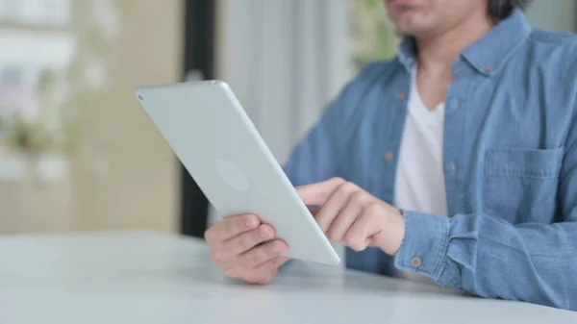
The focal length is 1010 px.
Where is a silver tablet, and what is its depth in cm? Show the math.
Pixel: (234, 162)
Endpoints: (161, 87), (330, 263)
Apparent span = √((330 - 161)² + (263 - 87)²) = 244 px
Physical span ≈ 26.1 cm
Distance from the camera = focal length × physical span / apparent span = 1010 × 26.1 / 244 = 108.0 cm
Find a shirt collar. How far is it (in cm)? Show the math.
Pixel: (483, 47)
Endpoints: (401, 62), (530, 33)
Apparent span = √((530 - 401)² + (62 - 33)²) = 132 px
Physical span ≈ 17.6 cm
Distance from the camera = focal length × physical span / apparent span = 1010 × 17.6 / 132 = 134.7 cm
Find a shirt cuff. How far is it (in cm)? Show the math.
Pixel: (423, 244)
Endpoints: (418, 272), (428, 214)
Apparent span = √((428 - 418)² + (272 - 214)²) = 59 px
Physical span ≈ 6.6 cm
Distance from the camera = focal length × physical span / apparent span = 1010 × 6.6 / 59 = 113.0 cm
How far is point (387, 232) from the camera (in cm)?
112.5
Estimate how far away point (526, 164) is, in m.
1.249
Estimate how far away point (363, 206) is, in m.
1.113
